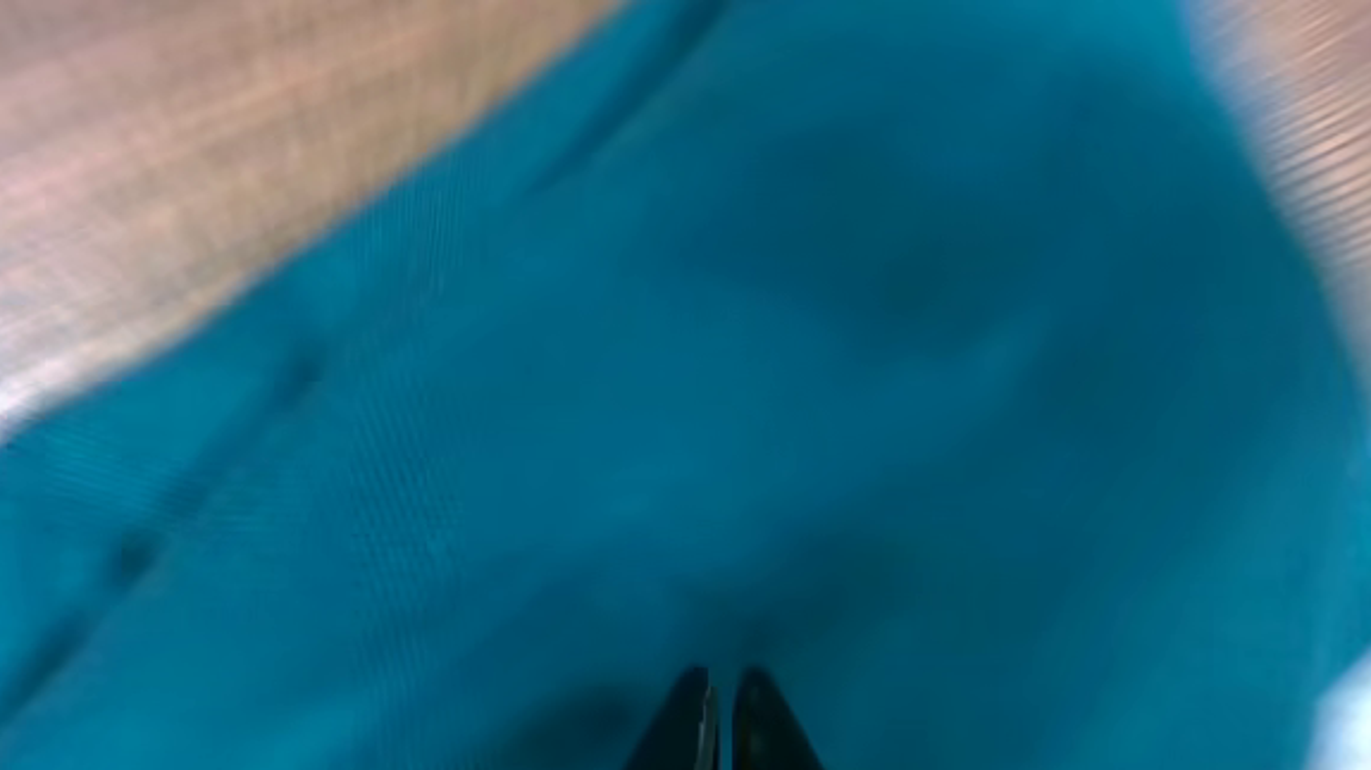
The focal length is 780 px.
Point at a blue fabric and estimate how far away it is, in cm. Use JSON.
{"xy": [809, 370], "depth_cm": 15.8}
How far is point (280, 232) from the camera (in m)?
0.13
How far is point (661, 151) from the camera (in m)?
0.15
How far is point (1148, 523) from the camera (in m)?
0.18
